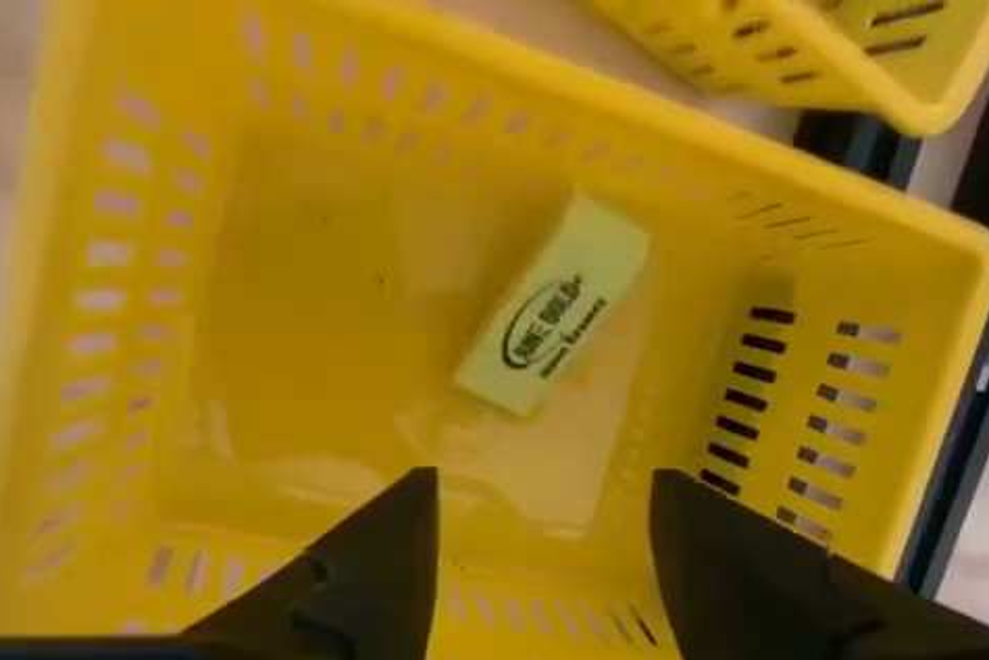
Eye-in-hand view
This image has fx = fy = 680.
Right now, the yellow eraser at <552, 307> is 48 mm from the gripper tips.
